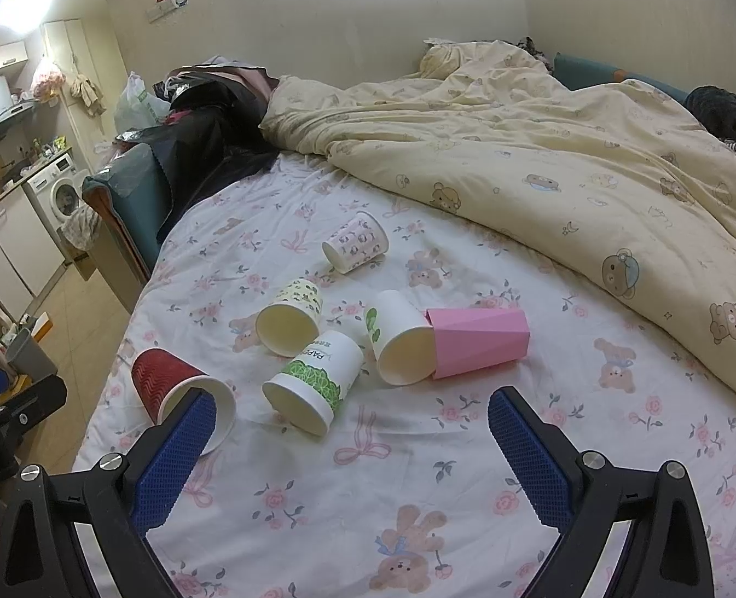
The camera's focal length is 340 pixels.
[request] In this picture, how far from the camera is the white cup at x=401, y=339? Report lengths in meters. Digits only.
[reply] 0.291
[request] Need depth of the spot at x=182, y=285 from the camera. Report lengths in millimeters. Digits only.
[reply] 476
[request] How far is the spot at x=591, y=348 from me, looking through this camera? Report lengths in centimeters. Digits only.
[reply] 29.3
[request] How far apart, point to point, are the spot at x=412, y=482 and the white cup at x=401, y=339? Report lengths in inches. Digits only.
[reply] 4.9
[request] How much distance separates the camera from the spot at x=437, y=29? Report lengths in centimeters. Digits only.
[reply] 118.2
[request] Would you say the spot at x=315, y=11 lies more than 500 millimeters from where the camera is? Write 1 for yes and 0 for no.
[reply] 1
